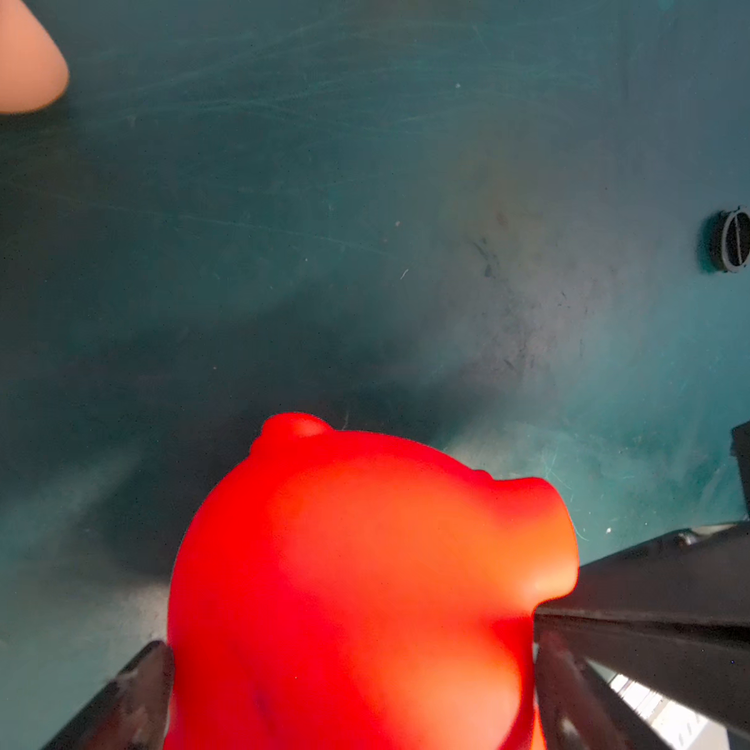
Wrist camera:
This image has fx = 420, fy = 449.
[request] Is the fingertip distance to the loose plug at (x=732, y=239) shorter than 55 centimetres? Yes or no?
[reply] Yes
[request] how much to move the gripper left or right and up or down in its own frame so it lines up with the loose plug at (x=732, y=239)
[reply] Right 22.5 centimetres / up 5.0 centimetres
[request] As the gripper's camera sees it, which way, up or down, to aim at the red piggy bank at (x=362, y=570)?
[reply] Up
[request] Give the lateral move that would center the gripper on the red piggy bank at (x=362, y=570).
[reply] Right 0.2 centimetres
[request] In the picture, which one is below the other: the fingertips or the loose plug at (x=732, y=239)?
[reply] The fingertips
